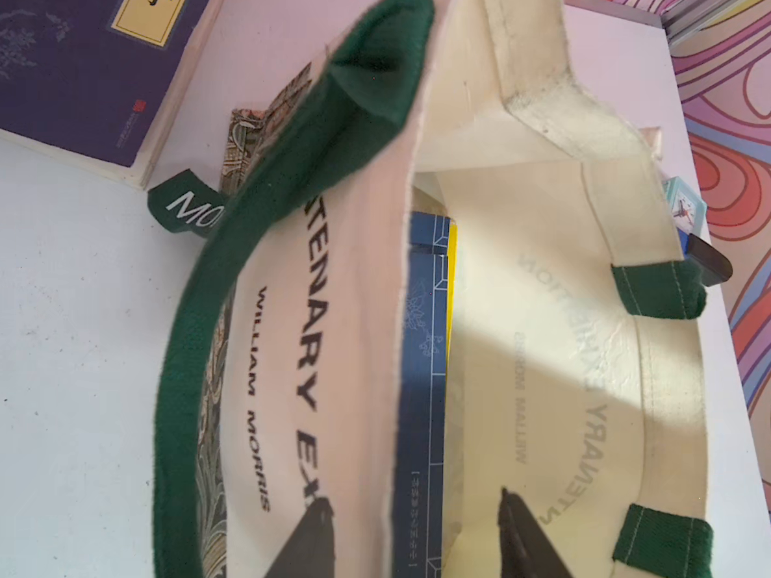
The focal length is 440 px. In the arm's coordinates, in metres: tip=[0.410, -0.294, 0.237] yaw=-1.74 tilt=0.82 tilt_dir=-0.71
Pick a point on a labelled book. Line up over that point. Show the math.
Labelled book: at (54, 24)
Going straight down, the gripper lands at: (250, 426)
Gap right in the picture: about -0.126 m
Gap up in the picture: about 0.218 m
Picture right, in the arm's axes = (cos(yaw), sin(yaw)) = (cos(-1.74), sin(-1.74)) = (-0.168, -0.986)
Picture up, in the arm's axes = (-sin(yaw), cos(yaw)) = (0.986, -0.168)
Move = gap right * picture right + gap up * picture up = -0.126 * (-0.168, -0.986) + 0.218 * (0.986, -0.168) = (0.236, 0.088) m
New position = tip + move = (0.410, -0.294) + (0.236, 0.088) = (0.646, -0.206) m
Distance to move = sqrt(0.236^2 + 0.088^2) = 0.252 m
Lined up before the move (within 0.02 m)? 0.252 >= 0.02, so no
